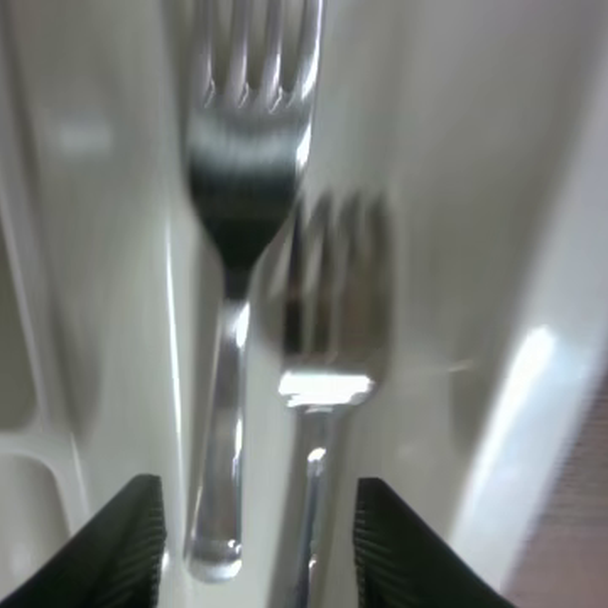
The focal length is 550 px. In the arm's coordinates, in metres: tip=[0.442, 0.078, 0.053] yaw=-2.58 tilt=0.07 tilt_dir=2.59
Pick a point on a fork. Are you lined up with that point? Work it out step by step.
Fork: pixel (336, 314)
Spot straight below the gripper: (246, 332)
Error right in the picture: about 0.020 m
Error up in the picture: about 0.015 m
Picture right, in the arm's axes = (cos(yaw), sin(yaw)) = (cos(-2.58), sin(-2.58)) = (-0.846, -0.533)
Picture up, in the arm's axes = (-sin(yaw), cos(yaw)) = (0.533, -0.846)
Move = error right * picture right + error up * picture up = 0.020 * (-0.846, -0.533) + 0.015 * (0.533, -0.846) = (-0.009, -0.023) m
Goal = tip + move = (0.442, 0.078) + (-0.009, -0.023) = (0.433, 0.055) m
Distance to move = sqrt((-0.009)^2 + (-0.023)^2) = 0.025 m
Lined up (within 0.02 m)? 0.025 >= 0.02, so no
